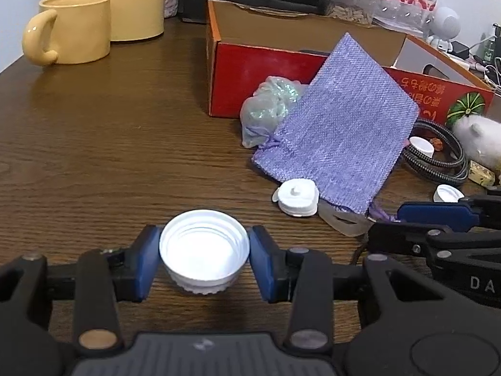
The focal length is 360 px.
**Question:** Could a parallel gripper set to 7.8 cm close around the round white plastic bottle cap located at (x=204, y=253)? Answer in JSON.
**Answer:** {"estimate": true}

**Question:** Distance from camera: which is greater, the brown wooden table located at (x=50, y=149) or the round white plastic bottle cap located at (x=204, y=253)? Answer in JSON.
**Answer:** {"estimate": "brown wooden table"}

